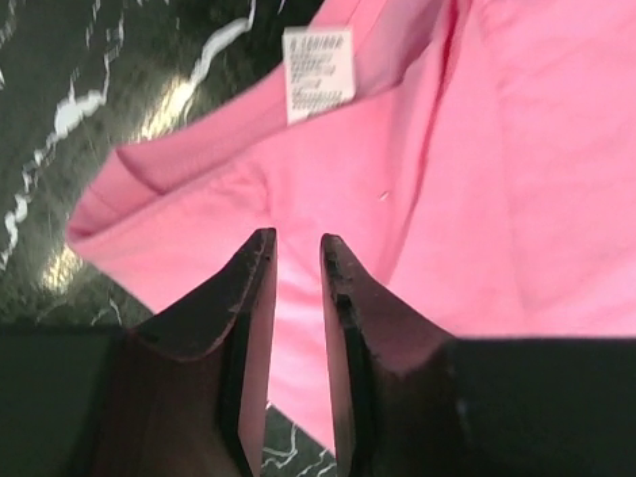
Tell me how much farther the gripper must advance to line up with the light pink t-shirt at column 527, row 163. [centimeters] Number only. 8.8
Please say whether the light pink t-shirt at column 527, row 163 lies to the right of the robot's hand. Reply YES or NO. YES
